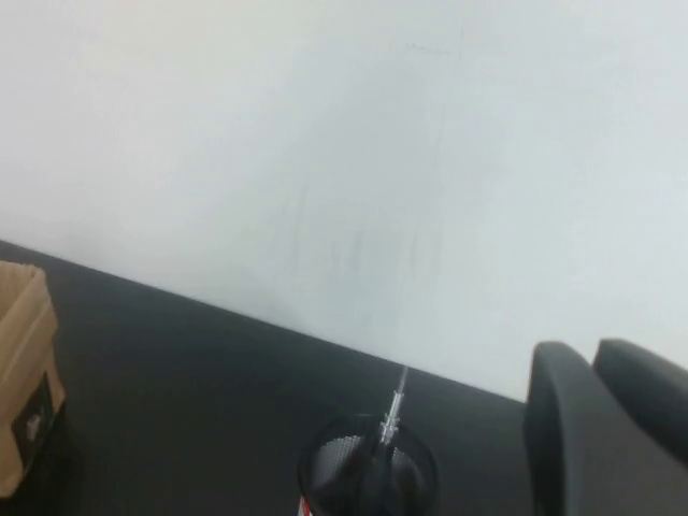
### What's the distance to the cup at <333, 470> from the camera position? Roughly is fine.
about 423 mm

### Tell me whether point <98, 74> is closer to the camera than point <171, 303>.
yes

### Quick one: depth of point <316, 124>? Roughly is fine.
about 525 mm

